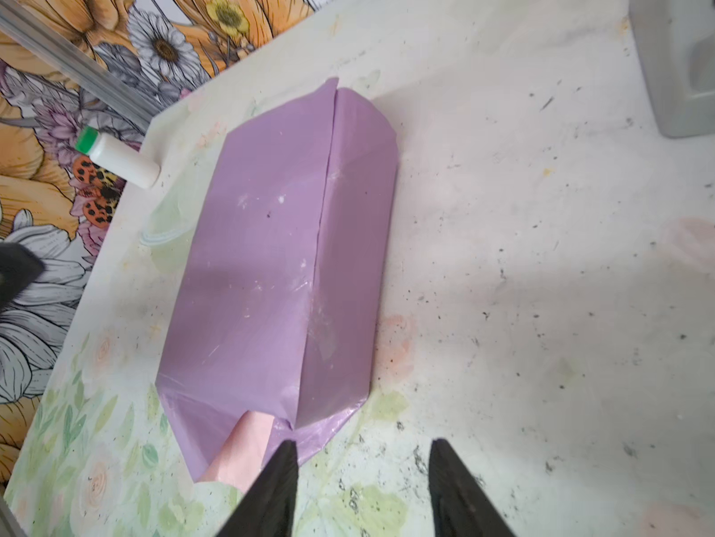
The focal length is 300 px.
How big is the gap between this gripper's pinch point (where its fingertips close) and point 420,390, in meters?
0.105

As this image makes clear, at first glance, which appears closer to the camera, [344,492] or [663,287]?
[663,287]

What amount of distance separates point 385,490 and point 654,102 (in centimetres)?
26.3

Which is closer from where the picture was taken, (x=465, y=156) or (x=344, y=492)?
(x=344, y=492)

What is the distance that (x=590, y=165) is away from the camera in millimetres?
181

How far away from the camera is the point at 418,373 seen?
0.192 meters

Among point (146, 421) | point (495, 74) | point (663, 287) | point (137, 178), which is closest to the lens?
point (663, 287)

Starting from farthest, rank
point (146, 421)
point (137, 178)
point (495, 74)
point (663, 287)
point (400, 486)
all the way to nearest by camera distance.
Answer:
point (137, 178)
point (146, 421)
point (495, 74)
point (400, 486)
point (663, 287)

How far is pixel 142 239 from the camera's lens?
0.506 meters

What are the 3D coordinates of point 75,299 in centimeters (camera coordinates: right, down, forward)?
(-56.6, 5.8, 61.1)

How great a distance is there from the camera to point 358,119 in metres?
0.205

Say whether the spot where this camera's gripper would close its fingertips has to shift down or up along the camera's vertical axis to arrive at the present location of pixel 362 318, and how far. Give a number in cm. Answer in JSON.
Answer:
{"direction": "up", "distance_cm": 2.4}

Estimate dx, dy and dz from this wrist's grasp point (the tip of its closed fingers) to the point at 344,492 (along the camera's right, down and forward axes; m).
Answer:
(-0.009, 0.083, 0.099)

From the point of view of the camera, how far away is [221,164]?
257 millimetres

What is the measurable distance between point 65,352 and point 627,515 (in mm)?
750

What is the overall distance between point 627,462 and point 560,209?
126 mm

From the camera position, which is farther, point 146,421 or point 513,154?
point 146,421

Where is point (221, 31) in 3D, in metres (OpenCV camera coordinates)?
(-0.233, -0.378, 0.541)

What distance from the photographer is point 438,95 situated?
264 millimetres

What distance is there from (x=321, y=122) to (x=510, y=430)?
20.6 cm

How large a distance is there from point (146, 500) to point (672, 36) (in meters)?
0.508

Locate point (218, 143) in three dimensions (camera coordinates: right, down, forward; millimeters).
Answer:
(-210, -176, 469)

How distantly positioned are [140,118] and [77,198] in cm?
22.4

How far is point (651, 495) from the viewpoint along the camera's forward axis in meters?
0.122

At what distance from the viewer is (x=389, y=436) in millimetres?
188

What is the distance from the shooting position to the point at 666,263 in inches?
5.76

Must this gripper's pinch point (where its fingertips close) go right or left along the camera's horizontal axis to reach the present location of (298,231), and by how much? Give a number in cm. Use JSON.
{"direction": "left", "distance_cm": 3.5}
